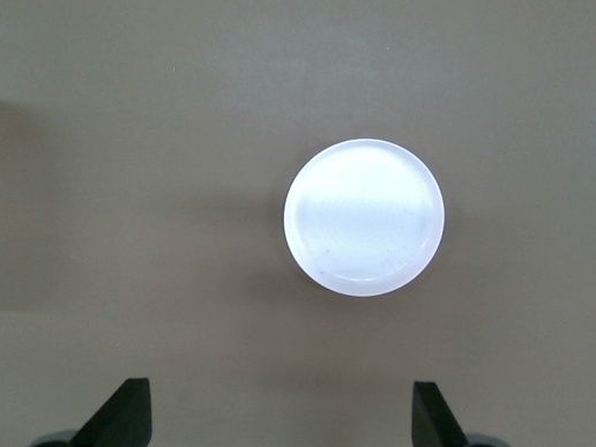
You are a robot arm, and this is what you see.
Give me the depth of the spot at <519, 38>.
A) 40.1 inches
B) 18.9 inches
B
Depth of the spot at <21, 422> from the viewer?
A) 11.9 inches
B) 23.9 inches
B
Depth of the spot at <211, 155> from the viewer?
A) 3.6 inches
B) 11.5 inches
C) 20.7 inches
D) 6.4 inches
C
Distance, the spot at <211, 155> to the spot at <496, 385>?
A) 18.0 inches
B) 10.9 inches
A
What distance is the spot at <379, 195> from the camera at?
A) 20.5 inches
B) 31.8 inches
C) 49.4 inches
D) 76.8 inches
A
At what distance from the camera does the spot at <202, 228> appear?
A) 21.4 inches
B) 38.5 inches
A
Which is closest to the camera between the spot at <477, 19> and the spot at <496, 385>?
A) the spot at <496, 385>
B) the spot at <477, 19>
B
